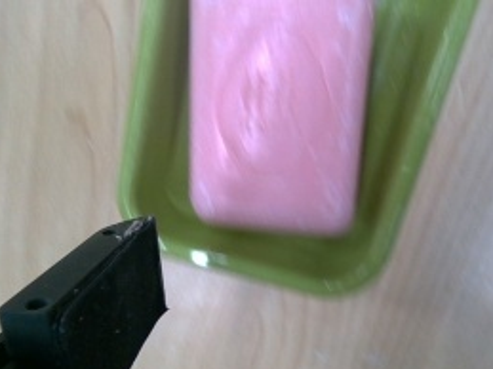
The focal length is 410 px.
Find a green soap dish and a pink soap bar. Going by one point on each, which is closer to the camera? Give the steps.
Green soap dish: at (318, 265), depth ~ 14.3 cm
Pink soap bar: at (280, 50), depth ~ 11.5 cm
Comparison: 11.5 < 14.3
Closer to the camera: pink soap bar
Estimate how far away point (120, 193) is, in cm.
13.3
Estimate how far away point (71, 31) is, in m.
0.16
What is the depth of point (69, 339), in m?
0.06
